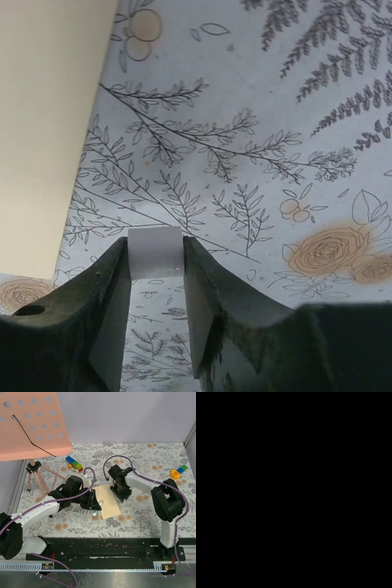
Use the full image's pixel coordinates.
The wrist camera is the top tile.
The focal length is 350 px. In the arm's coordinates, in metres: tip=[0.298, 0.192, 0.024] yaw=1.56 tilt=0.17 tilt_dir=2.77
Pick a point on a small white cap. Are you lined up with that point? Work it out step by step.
Small white cap: at (153, 256)
Spot straight below the gripper: (156, 243)
Gap right in the picture ≈ -0.002 m
Gap up in the picture ≈ 0.006 m (measured in the arm's xy plane; from this camera angle, the point appears below the landing spot)
Picture right, in the arm's axes = (cos(yaw), sin(yaw)) = (cos(1.56), sin(1.56)) = (0.011, 1.000)
Picture up, in the arm's axes = (-sin(yaw), cos(yaw)) = (-1.000, 0.011)
Move = gap right · picture right + gap up · picture up = -0.002 · (0.011, 1.000) + 0.006 · (-1.000, 0.011) = (-0.006, -0.002) m
New position = tip + move = (0.298, 0.192) + (-0.006, -0.002) = (0.292, 0.190) m
Length of the move = √((-0.006)² + (-0.002)²) = 0.006 m
Lined up (within 0.02 m)? 0.006 < 0.02, so yes
